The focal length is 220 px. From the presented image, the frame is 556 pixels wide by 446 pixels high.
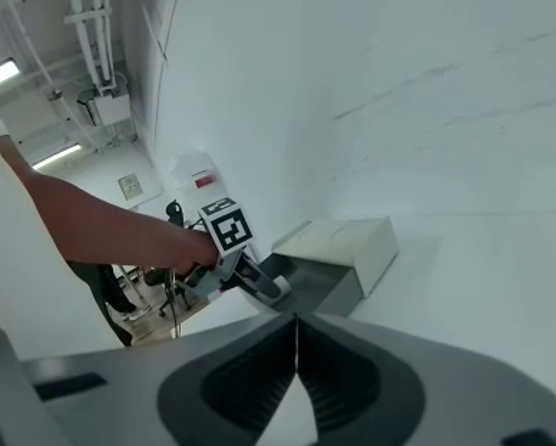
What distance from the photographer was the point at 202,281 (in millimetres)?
332

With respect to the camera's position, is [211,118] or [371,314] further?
[211,118]

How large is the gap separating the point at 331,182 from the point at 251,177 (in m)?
0.51

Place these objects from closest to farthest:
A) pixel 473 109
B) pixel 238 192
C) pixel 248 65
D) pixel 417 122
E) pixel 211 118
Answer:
1. pixel 473 109
2. pixel 417 122
3. pixel 248 65
4. pixel 211 118
5. pixel 238 192

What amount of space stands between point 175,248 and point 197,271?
56 millimetres

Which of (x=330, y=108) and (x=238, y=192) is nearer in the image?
(x=330, y=108)

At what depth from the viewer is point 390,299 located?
284 mm

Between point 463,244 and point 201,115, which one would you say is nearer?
point 463,244

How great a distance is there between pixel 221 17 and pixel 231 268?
0.92 m

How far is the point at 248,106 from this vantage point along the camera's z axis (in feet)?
2.57

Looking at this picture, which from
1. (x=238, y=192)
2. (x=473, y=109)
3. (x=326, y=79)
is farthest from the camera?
(x=238, y=192)

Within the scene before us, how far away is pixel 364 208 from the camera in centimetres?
58.9

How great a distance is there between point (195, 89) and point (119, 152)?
4.50 metres

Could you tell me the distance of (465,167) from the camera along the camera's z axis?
32.3 centimetres

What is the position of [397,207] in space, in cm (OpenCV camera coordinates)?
(30.2, -3.7, 49.8)

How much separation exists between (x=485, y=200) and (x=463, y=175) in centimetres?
6.7

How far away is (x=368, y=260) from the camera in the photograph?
12.16 inches

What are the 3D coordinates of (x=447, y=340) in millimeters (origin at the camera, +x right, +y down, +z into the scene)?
(185, 136, 186)

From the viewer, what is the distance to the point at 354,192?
59.2 centimetres

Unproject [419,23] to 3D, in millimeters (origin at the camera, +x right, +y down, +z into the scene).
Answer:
(246, -354, 247)

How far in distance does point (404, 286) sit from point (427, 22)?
45.6cm

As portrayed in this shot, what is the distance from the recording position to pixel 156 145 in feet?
9.30

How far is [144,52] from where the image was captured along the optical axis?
1620mm
